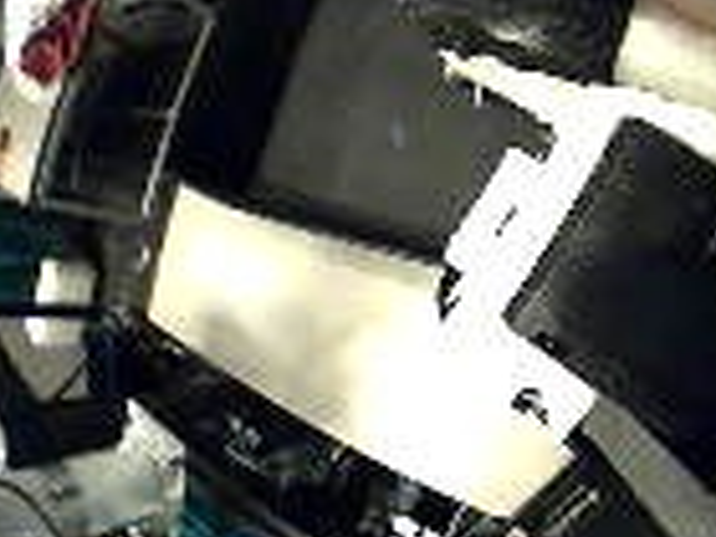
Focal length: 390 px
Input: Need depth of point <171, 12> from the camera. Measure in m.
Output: It's 1.838 metres away.
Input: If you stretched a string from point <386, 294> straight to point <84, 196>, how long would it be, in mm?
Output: It comes to 2430 millimetres.
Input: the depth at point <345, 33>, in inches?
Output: 17.2 inches, roughly.
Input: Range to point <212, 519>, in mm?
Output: The camera is 416 millimetres from point <212, 519>.
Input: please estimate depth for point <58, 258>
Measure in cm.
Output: Approximately 172.5 centimetres.
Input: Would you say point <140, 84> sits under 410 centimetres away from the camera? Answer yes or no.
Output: Yes.
